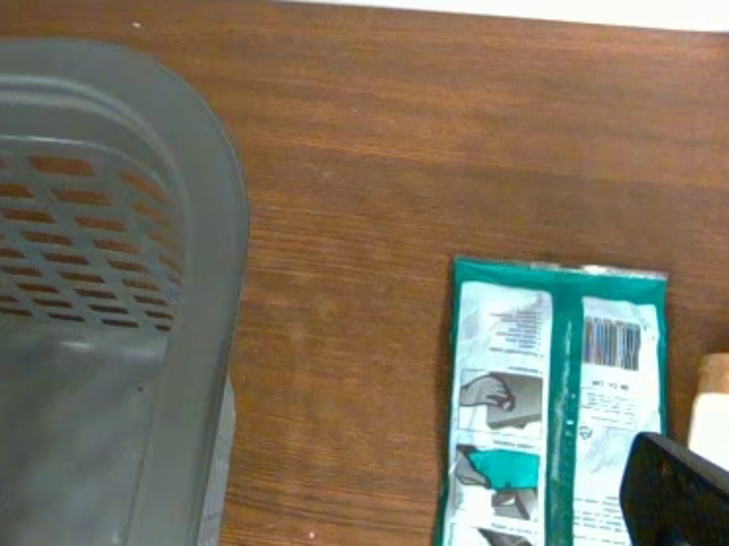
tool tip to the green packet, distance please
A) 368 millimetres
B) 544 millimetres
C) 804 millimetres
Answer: A) 368 millimetres
